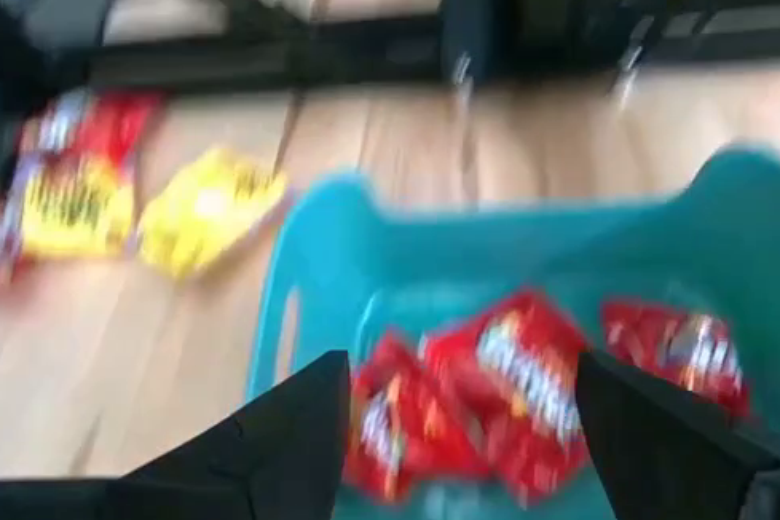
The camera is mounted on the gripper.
How far is the red crinkly candy packet located at <664, 338> from the end of the gripper fingers? Answer in a sentence.
Answer:
The Euclidean distance from the gripper fingertips to the red crinkly candy packet located at <664, 338> is 132 mm.
